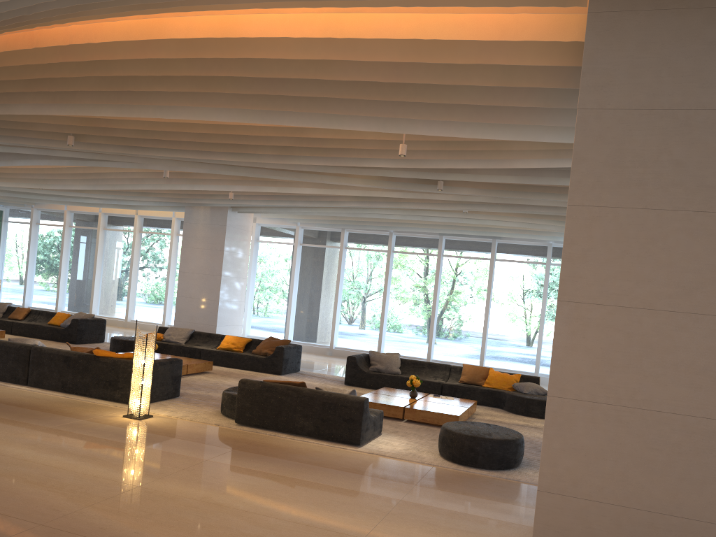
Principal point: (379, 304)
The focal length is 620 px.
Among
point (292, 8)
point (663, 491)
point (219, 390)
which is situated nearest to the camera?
point (663, 491)

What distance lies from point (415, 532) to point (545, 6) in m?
3.97

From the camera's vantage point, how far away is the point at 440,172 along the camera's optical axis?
28.5ft

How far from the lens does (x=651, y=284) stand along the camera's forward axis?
3870 millimetres

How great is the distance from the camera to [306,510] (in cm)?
501

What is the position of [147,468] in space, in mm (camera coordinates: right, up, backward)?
(-2130, -1502, -5685)

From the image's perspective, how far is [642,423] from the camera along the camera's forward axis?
387cm

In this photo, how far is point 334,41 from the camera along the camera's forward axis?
5.51 m

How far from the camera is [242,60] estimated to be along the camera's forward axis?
596 cm

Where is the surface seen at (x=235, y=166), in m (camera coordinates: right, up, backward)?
(-2.26, 2.17, -9.75)

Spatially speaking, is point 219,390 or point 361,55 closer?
point 361,55

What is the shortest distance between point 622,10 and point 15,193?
1770 cm

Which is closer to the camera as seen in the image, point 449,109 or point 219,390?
point 449,109

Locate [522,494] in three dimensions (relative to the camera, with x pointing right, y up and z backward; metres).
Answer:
(1.40, -1.86, -6.04)

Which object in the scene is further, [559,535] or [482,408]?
[482,408]

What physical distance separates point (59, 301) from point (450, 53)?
1847cm

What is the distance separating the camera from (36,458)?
5.65 metres

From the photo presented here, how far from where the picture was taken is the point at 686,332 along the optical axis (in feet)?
12.5

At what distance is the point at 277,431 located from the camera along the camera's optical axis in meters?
7.55

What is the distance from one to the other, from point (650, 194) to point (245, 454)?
181 inches

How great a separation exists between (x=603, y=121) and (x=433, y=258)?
40.9 feet

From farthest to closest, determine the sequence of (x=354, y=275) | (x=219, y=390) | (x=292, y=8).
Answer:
(x=354, y=275), (x=219, y=390), (x=292, y=8)

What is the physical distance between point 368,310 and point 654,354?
13.3 m
